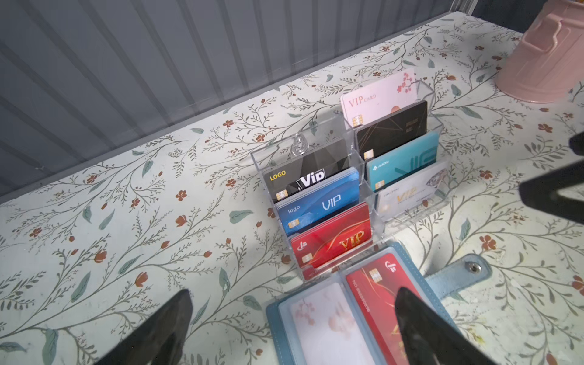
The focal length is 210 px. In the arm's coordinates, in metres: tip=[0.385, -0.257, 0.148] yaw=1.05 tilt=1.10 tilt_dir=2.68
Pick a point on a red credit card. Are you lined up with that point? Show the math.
Red credit card: at (345, 231)
Going straight down, the gripper lands at: (306, 322)
Gap right in the image: about 0.046 m
Gap up in the image: about 0.073 m
Image right, in the arm's axes = (cos(yaw), sin(yaw)) = (cos(1.05), sin(1.05)) = (0.498, 0.867)
Image up, in the arm's axes = (-sin(yaw), cos(yaw)) = (-0.867, 0.498)
Move = gap right * image right + gap up * image up = 0.046 * (0.498, 0.867) + 0.073 * (-0.867, 0.498) = (-0.040, 0.076) m
New position = tip + move = (0.385, -0.257) + (-0.040, 0.076) = (0.345, -0.181) m
Distance to move = sqrt((-0.040)^2 + 0.076^2) = 0.086 m
Lined up (within 0.02 m)? 0.086 >= 0.02, so no
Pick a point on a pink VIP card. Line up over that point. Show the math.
Pink VIP card: at (378, 99)
Going straight down, the gripper lands at: (306, 322)
Gap right in the image: about 0.091 m
Gap up in the image: about 0.178 m
Image right, in the arm's axes = (cos(yaw), sin(yaw)) = (cos(1.05), sin(1.05)) = (0.498, 0.867)
Image up, in the arm's axes = (-sin(yaw), cos(yaw)) = (-0.867, 0.498)
Move = gap right * image right + gap up * image up = 0.091 * (0.498, 0.867) + 0.178 * (-0.867, 0.498) = (-0.109, 0.168) m
New position = tip + move = (0.385, -0.257) + (-0.109, 0.168) = (0.276, -0.089) m
Distance to move = sqrt((-0.109)^2 + 0.168^2) = 0.200 m
Already lined up (within 0.02 m)? 0.200 >= 0.02, so no
